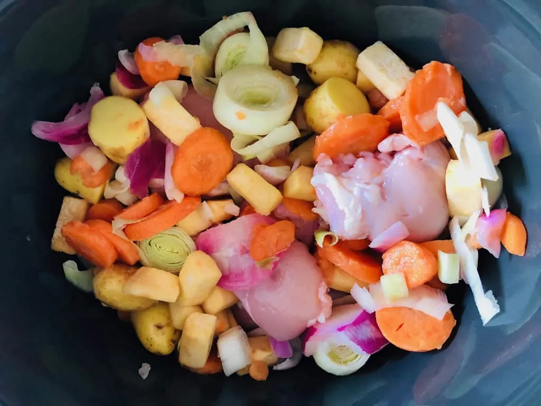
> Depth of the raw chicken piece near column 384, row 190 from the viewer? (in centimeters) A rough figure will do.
47 centimeters
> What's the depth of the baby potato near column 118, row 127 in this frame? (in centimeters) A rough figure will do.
48 centimeters
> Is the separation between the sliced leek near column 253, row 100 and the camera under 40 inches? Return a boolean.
true
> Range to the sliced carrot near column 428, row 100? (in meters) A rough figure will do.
0.47 meters
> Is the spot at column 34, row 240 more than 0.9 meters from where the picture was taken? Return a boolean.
false
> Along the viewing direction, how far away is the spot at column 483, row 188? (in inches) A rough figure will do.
18 inches
